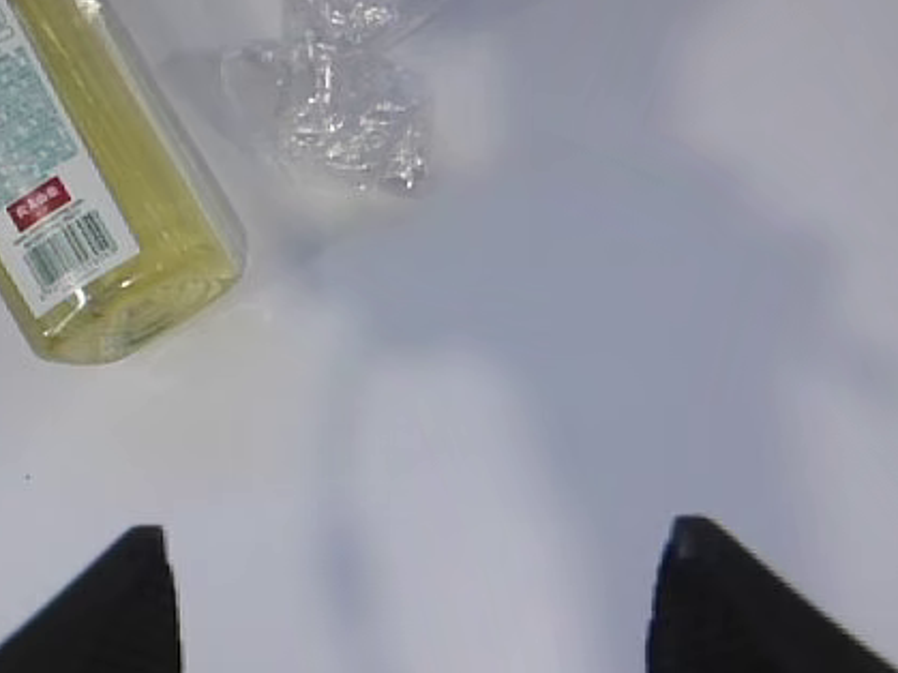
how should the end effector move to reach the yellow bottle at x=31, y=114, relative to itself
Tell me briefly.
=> 10.6 centimeters left, 0.3 centimeters up and 21.0 centimeters forward to reach the yellow bottle at x=31, y=114.
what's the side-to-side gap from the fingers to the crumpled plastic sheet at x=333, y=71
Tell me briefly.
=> Looks like 2.0 centimeters left.
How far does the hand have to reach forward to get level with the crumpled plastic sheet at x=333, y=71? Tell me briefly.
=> The crumpled plastic sheet at x=333, y=71 is 26.2 centimeters ahead.
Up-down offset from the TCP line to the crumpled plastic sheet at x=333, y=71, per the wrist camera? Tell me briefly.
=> Estimate: 0.6 centimeters up.
